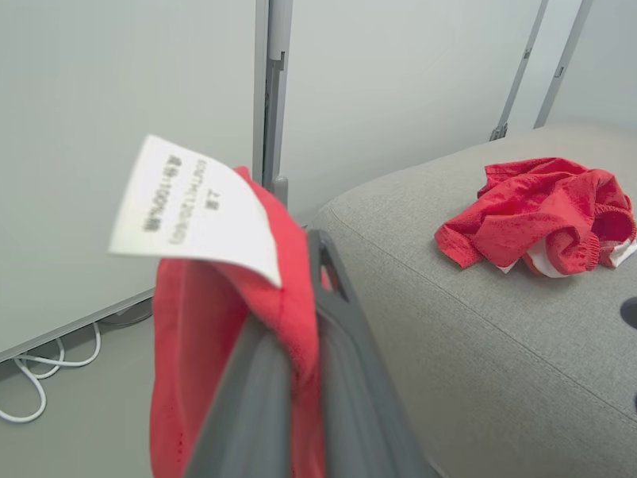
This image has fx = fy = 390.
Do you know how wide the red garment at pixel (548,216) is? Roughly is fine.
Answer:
8 inches
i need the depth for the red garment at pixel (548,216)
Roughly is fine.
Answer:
15 inches
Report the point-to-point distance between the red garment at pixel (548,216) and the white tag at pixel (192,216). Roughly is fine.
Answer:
16 inches
